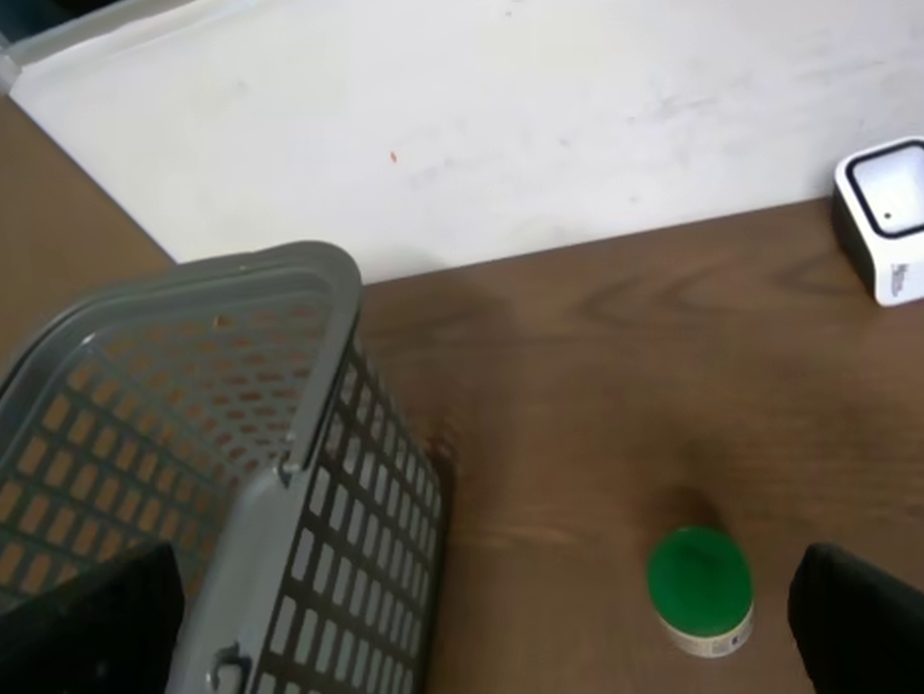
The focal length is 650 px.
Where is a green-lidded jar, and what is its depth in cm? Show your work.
Position in the image: (698, 568)
Opposite edges: (651, 592), (752, 592)
Apparent span = 752 - 651 = 101 px
Physical span: about 6.3 cm
Distance = focal length * physical span / apparent span = 650 * 6.3 / 101 = 40.5 cm
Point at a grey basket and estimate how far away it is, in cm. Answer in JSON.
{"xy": [187, 421], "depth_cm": 57.8}
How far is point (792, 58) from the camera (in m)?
0.551
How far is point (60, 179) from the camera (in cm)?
69.1
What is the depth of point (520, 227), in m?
0.730
